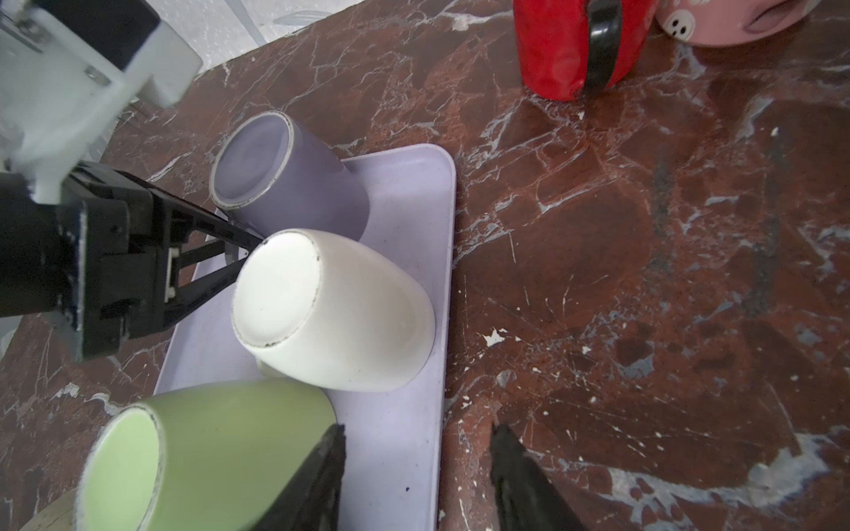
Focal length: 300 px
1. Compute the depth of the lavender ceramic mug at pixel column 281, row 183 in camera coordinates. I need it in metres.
Maybe 0.184 m.
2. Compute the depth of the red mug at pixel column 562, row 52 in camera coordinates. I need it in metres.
Maybe 0.191 m.
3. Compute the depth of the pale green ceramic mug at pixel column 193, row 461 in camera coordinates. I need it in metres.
Maybe 0.130 m.
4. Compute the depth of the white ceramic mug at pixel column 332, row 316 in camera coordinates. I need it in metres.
Maybe 0.125 m.
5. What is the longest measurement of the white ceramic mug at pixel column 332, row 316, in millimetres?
117 mm.
